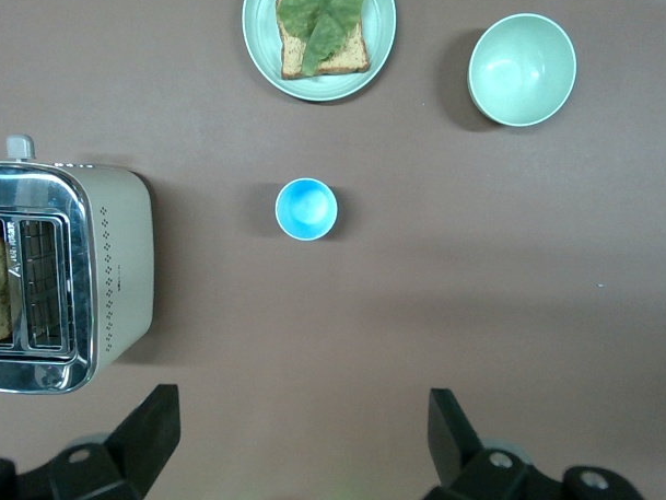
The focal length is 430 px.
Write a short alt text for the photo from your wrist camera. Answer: A gripper reaches over a grey surface with a toaster, a small blue cup, a mint bowl and a plate of bread topped with green leaves.
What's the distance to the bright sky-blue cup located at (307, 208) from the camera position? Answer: approx. 59.9 centimeters
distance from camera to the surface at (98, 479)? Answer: approx. 9.3 centimeters
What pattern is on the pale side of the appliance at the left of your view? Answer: Rows of small dark diamond-like marks
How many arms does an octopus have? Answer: Eight
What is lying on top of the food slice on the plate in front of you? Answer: Green leaves
